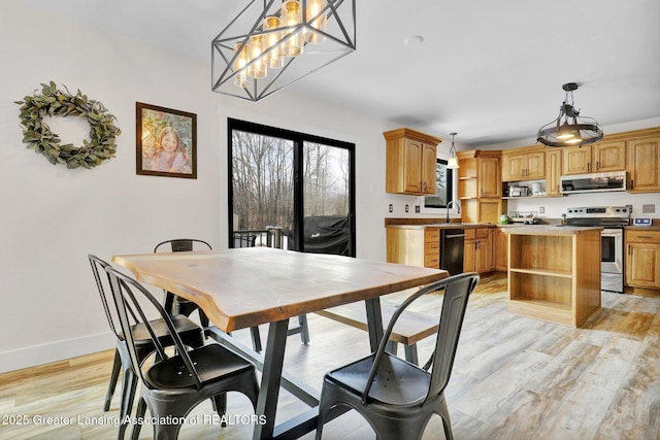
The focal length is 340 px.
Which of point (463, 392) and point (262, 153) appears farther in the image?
point (262, 153)

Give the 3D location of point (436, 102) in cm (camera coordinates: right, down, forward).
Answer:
(131, -145, 424)

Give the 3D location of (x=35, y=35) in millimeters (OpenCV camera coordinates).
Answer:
(-2011, -1261, 2350)

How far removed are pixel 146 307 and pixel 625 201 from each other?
6.27m

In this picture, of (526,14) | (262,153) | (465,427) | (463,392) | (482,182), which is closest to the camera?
(465,427)

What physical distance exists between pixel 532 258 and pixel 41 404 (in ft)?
13.5

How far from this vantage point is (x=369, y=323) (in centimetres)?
156

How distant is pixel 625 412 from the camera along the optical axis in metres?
1.78

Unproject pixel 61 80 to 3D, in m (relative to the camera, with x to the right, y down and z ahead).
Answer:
(-1.91, -0.99, 2.44)

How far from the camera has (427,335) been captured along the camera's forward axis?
5.64ft

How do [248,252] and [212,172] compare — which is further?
[212,172]

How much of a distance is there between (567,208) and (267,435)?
597cm

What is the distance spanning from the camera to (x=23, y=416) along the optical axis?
1.74 metres

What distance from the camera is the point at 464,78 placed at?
11.4ft

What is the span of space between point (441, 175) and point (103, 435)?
580 centimetres

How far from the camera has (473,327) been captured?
3.14 metres

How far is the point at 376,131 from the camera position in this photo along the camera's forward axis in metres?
4.88

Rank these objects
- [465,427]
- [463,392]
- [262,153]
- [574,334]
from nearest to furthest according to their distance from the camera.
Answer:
[465,427] < [463,392] < [574,334] < [262,153]

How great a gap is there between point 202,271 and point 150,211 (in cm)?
167

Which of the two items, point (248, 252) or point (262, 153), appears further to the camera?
point (262, 153)

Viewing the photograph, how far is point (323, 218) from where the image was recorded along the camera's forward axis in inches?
169

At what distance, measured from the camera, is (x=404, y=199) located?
5293 millimetres

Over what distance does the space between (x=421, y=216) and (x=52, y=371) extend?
4.86 m
